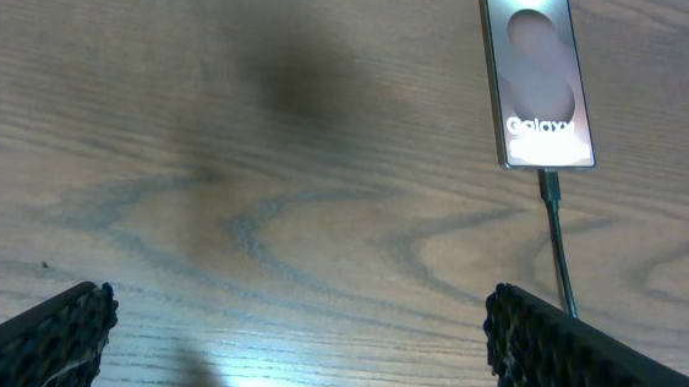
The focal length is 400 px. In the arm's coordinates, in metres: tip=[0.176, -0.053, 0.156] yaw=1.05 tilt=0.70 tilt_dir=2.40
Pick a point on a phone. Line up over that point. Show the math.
Phone: pixel (537, 97)
Going straight down, the gripper lands at: (252, 277)
Offset right in the picture ≈ 0.215 m
Offset up in the picture ≈ 0.135 m
Picture right, in the arm's axes = (cos(yaw), sin(yaw)) = (cos(1.05), sin(1.05)) = (0.498, 0.867)
Picture up, in the arm's axes = (-sin(yaw), cos(yaw)) = (-0.867, 0.498)
Move = offset right · picture right + offset up · picture up = 0.215 · (0.498, 0.867) + 0.135 · (-0.867, 0.498) = (-0.010, 0.254) m
Target = tip + move = (0.176, -0.053) + (-0.010, 0.254) = (0.166, 0.201) m
Length of the move = √((-0.010)² + 0.254²) = 0.254 m
Already lined up (within 0.02 m)? 0.254 ≥ 0.02, so no
